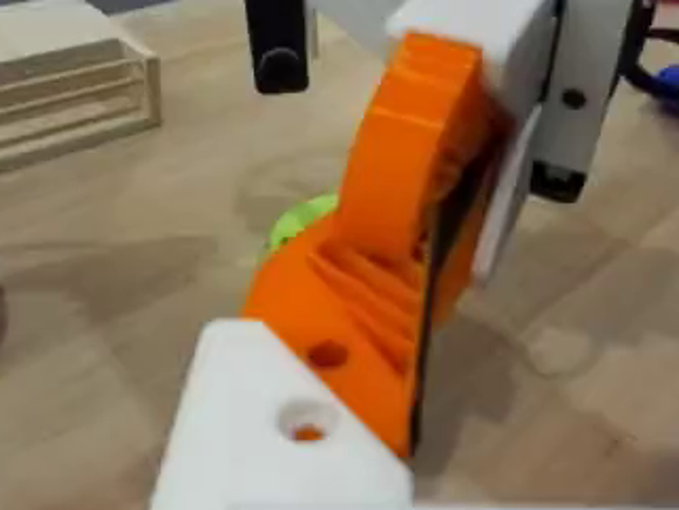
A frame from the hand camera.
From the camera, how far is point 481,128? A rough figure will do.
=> ~19 cm.
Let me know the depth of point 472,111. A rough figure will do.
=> ~17 cm.
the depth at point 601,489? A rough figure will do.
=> ~33 cm.
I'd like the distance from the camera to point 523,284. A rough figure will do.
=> ~43 cm.
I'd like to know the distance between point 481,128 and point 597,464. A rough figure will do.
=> ~22 cm.
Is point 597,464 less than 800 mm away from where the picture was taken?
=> Yes.
